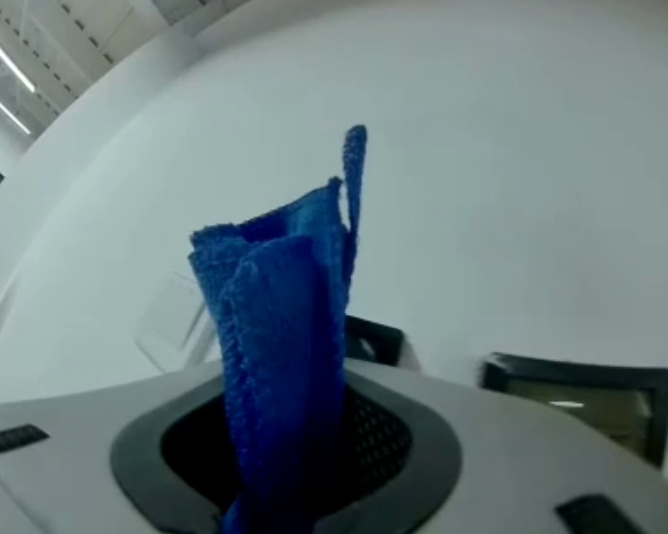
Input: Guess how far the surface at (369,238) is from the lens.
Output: Maybe 6.6in.
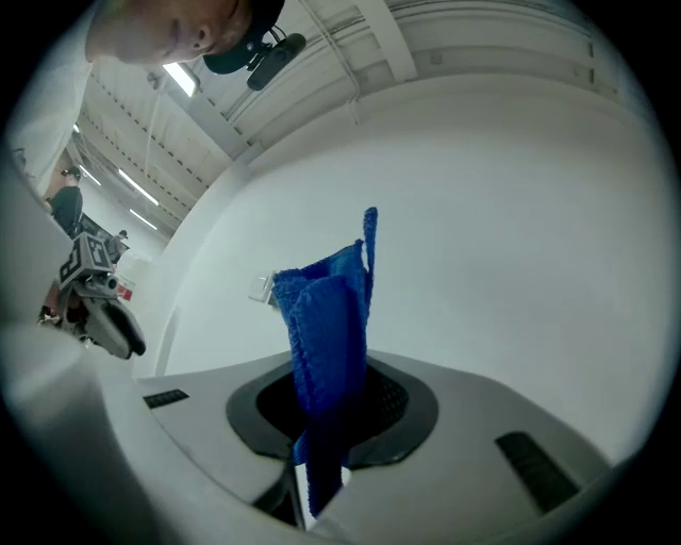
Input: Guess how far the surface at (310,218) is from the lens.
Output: Maybe 18.6in.
